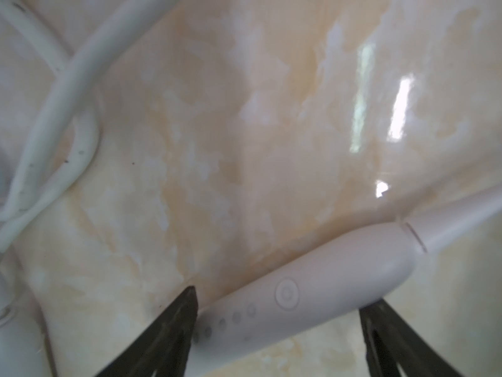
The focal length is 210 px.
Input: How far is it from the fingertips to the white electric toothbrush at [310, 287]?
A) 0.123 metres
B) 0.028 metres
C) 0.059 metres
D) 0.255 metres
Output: B)
